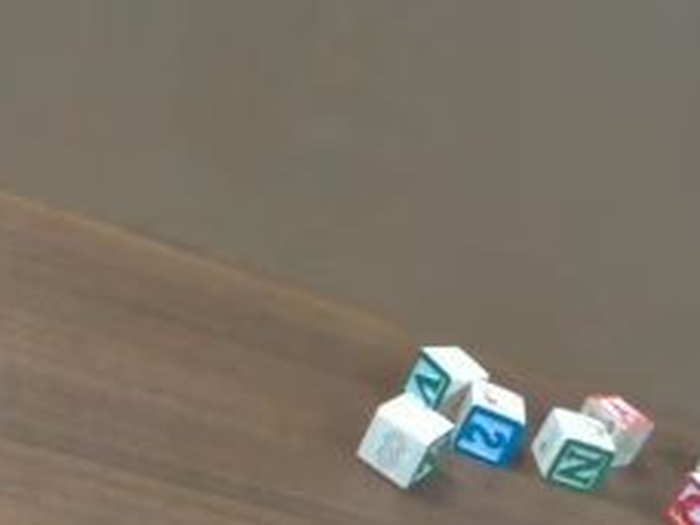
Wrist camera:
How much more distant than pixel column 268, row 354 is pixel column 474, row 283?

Roughly 0.096 metres.

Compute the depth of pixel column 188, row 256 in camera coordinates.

Roughly 0.626 metres.

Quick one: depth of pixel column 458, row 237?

Roughly 0.633 metres.

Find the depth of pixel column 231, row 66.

Roughly 0.588 metres.

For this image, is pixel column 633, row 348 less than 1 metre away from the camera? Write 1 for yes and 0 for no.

1

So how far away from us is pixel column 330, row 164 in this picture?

Roughly 0.612 metres.

